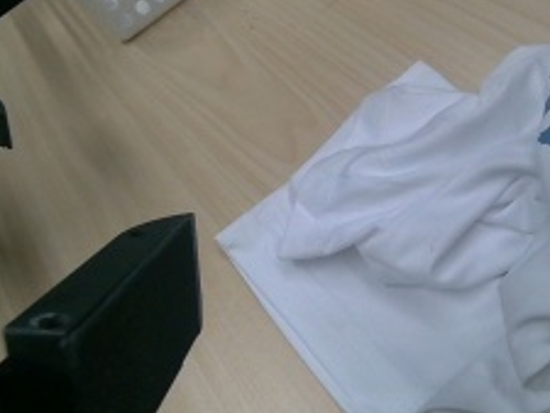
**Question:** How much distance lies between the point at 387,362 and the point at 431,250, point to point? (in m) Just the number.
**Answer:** 0.045

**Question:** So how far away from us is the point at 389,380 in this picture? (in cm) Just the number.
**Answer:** 18.9

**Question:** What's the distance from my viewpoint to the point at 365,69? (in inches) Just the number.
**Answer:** 10.9

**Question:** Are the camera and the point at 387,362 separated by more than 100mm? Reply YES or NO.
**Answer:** YES

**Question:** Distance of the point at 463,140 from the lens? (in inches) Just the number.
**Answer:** 7.7

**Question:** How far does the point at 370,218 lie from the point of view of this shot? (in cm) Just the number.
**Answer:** 20.3

